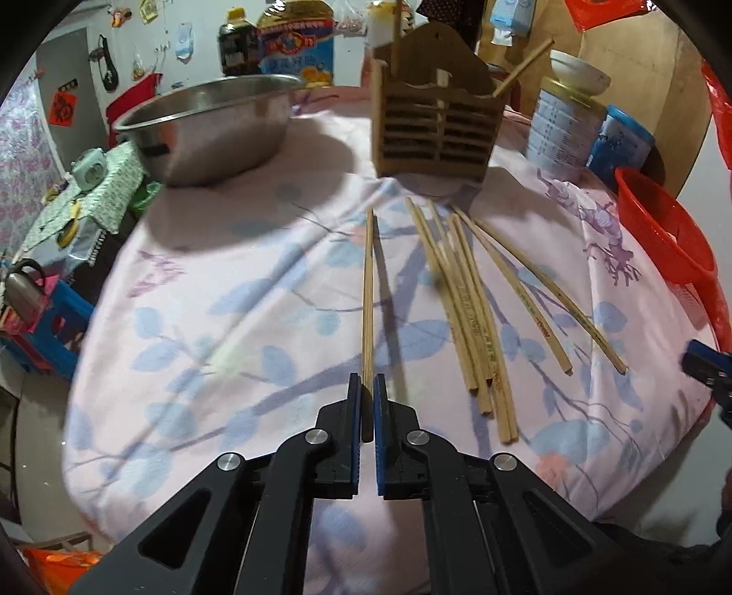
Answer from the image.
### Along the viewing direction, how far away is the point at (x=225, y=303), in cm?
19.4

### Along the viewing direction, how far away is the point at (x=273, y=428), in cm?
14.6

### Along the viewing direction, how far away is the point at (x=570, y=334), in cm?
19.1

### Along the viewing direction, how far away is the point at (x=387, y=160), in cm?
28.3

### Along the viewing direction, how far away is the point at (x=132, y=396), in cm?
14.3

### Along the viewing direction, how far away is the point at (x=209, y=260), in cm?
21.9

